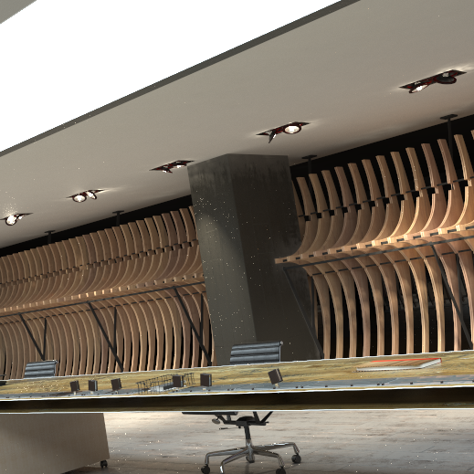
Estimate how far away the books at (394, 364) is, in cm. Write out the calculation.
Opposite edges: (357, 367), (440, 362)
Physical size ≈ 40.4 cm
Apparent size = √((440 − 357)² + (367 − 362)²) = 83 px
Focal length ≈ 810 px
Distance from the camera = focal length × physical size / apparent size = 810 × 40.4 / 83 = 394.3 cm
